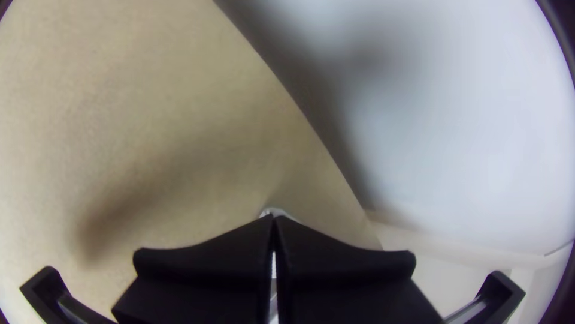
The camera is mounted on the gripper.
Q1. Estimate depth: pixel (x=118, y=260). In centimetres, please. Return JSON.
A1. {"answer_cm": 6.6}

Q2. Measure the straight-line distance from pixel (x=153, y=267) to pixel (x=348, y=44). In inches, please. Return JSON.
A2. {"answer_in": 12.8}

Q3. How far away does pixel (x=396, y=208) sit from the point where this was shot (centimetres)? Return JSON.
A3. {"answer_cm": 75.0}

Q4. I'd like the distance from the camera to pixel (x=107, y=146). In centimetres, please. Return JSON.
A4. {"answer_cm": 6.1}

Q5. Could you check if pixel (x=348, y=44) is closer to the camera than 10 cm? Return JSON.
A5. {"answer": false}

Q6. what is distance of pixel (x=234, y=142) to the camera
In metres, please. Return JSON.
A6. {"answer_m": 0.106}

